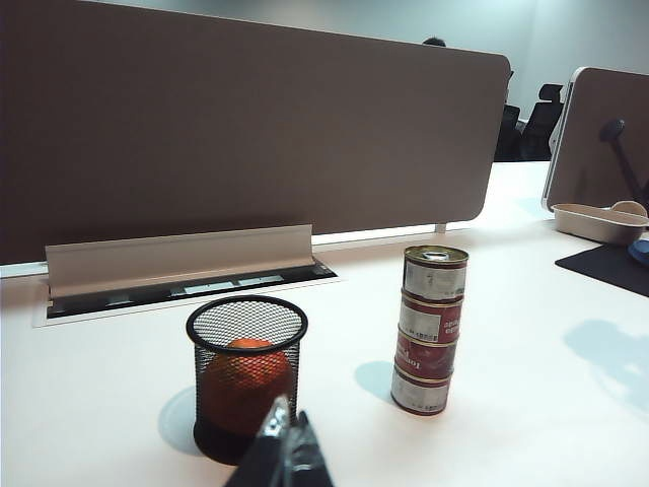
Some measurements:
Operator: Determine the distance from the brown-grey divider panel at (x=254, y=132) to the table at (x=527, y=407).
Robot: 20.0 inches
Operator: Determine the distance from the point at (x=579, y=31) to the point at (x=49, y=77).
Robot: 159.9 inches
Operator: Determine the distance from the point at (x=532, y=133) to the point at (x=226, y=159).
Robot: 135.5 inches
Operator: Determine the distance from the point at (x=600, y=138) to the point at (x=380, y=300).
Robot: 30.0 inches
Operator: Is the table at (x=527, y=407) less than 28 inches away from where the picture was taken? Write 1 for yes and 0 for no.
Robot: 1
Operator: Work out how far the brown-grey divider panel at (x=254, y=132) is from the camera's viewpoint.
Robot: 27.2 inches
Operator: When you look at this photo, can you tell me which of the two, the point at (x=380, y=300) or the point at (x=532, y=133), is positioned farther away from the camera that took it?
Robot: The point at (x=532, y=133)
